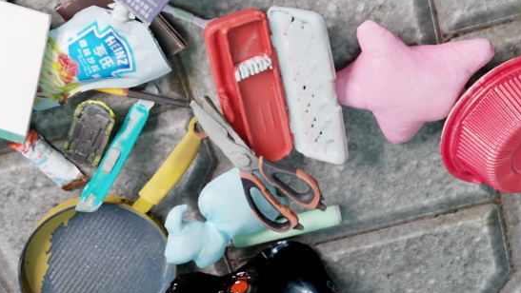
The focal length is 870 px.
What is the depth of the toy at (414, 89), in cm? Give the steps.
Edges: (477, 39), (396, 144)
True size across the view ≈ 15.4 cm
Apparent size = √((477 - 396)² + (144 - 39)²) = 133 px
Distance = focal length · true size / apparent size = 870 · 15.4 / 133 = 100.7 cm
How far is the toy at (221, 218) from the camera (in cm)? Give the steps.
Edges: (166, 259), (260, 192)
True size across the view ≈ 14.2 cm
Apparent size = √((260 - 166)² + (259 - 192)²) = 115 px
Distance = focal length · true size / apparent size = 870 · 14.2 / 115 = 107.4 cm
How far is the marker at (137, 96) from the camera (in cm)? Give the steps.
Edges: (99, 89), (189, 106)
True size across the view ≈ 10.8 cm
Apparent size = √((189 - 99)² + (106 - 89)²) = 92 px
Distance = focal length · true size / apparent size = 870 · 10.8 / 92 = 102.1 cm
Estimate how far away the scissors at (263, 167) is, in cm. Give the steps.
Edges: (190, 103), (321, 204)
True size across the view ≈ 19.2 cm
Apparent size = √((321 - 190)² + (204 - 103)²) = 165 px
Distance = focal length · true size / apparent size = 870 · 19.2 / 165 = 101.2 cm
